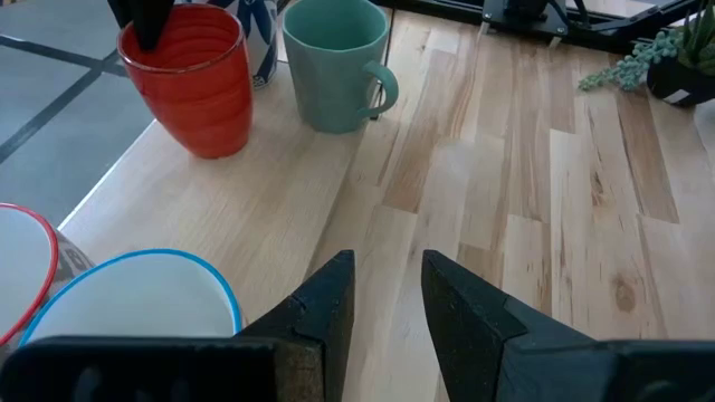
What is the two-direction offset between the gripper axis and the red mug @ column 190, row 76?
=> 0.130 metres left, 0.053 metres up
To grab the teal green mug @ column 336, row 29, do I steer left or right?
=> left
Compute the distance along the gripper's forward axis from the finger tips to the teal green mug @ column 336, row 29.
=> 0.273 metres
After going 0.2 metres forward, am I still short of the red mug @ column 190, row 76?
=> no
